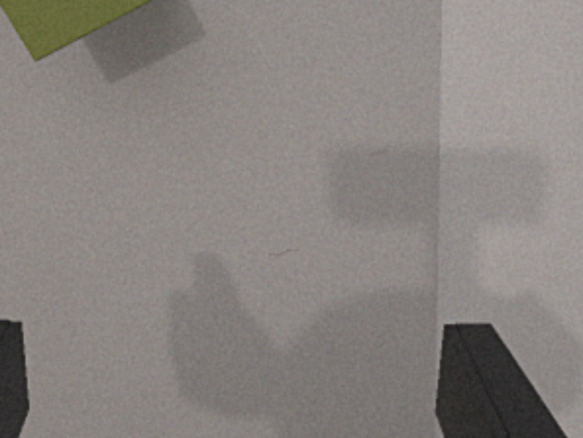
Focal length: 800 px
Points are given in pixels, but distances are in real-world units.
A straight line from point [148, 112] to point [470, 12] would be 4.5 inches long.
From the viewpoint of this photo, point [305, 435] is 13.3 inches away.
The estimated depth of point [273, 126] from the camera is 11.0 inches.
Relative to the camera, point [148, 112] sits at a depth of 10.8 inches.
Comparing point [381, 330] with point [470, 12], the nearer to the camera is point [470, 12].
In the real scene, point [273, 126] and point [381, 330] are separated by 3.7 inches, point to point.
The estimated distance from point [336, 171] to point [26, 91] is 4.4 inches.
